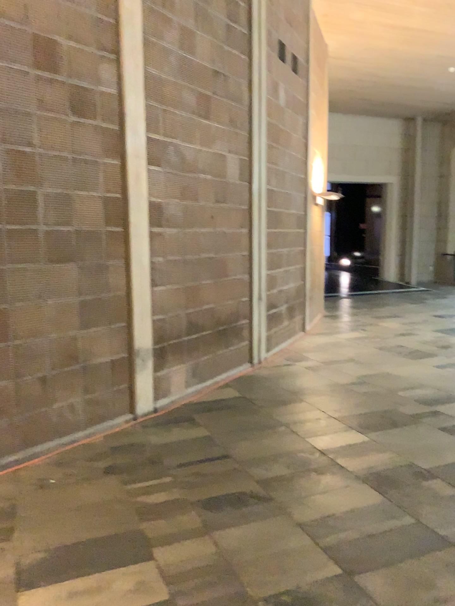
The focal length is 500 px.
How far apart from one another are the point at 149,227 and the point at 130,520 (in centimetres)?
235

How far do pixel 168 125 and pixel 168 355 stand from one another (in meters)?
2.00

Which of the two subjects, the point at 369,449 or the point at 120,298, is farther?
the point at 120,298

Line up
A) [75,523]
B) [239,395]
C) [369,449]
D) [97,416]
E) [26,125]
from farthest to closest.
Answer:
1. [239,395]
2. [97,416]
3. [369,449]
4. [26,125]
5. [75,523]

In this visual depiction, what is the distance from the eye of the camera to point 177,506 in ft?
9.23

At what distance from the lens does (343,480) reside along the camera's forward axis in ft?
10.1

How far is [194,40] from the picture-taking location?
455cm

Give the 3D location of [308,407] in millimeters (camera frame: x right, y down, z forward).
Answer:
(694, 925, 4402)

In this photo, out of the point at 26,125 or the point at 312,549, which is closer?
the point at 312,549

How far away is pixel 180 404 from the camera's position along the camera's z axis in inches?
179

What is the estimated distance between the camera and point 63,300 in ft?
11.8

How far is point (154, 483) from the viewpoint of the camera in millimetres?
3086

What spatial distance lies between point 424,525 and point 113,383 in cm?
245

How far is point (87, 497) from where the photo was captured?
2.93m

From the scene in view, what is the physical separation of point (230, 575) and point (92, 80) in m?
3.29

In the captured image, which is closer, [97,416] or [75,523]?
[75,523]

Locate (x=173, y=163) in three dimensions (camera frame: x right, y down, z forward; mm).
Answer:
(-484, -1206, 4410)

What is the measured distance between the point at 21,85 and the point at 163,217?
1517 mm

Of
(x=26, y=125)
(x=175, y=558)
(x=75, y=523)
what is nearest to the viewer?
(x=175, y=558)

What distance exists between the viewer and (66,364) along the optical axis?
3.65 meters

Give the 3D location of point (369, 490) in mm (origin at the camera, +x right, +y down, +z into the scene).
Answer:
(829, 1110, 2965)

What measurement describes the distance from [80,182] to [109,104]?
0.66 m

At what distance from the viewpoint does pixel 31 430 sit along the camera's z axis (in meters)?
3.46
